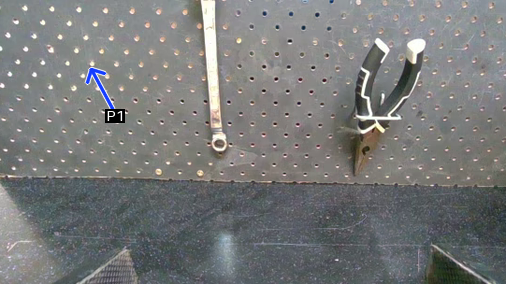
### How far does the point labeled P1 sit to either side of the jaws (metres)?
left 0.210

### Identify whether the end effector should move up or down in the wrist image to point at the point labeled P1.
up

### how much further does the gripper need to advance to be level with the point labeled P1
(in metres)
0.245

